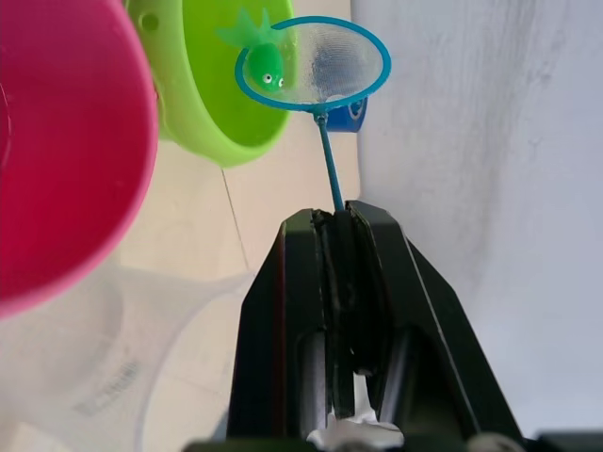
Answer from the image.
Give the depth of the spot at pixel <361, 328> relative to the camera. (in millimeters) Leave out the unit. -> 65
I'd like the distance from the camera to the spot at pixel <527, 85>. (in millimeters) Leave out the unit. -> 562
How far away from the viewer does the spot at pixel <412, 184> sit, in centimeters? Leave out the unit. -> 74.4
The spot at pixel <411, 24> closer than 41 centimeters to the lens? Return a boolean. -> False
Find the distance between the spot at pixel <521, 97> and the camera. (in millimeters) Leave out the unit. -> 574
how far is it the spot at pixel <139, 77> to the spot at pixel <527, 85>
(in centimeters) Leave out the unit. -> 60.9
